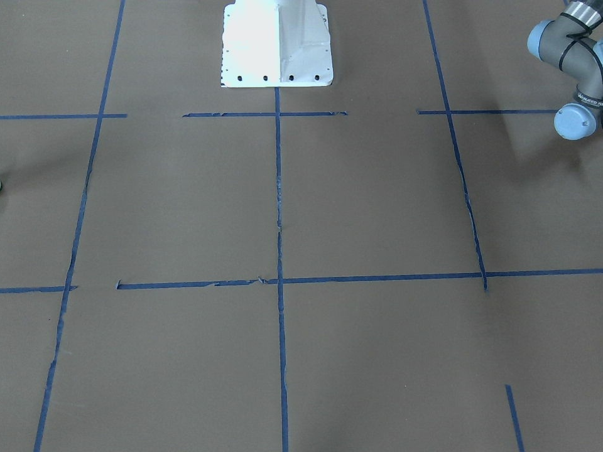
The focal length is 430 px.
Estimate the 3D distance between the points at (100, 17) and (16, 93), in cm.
28.5
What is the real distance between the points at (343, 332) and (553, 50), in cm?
71.7
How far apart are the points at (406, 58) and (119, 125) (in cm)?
70.2
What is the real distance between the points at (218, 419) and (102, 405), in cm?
19.7
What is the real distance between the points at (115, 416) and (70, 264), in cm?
29.9
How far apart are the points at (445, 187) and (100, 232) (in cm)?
71.8
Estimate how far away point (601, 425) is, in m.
0.754
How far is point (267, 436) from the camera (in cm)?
72.4
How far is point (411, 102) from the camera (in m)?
1.026
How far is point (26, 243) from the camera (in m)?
0.843
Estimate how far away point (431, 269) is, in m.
0.856
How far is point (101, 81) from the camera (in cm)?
101.3
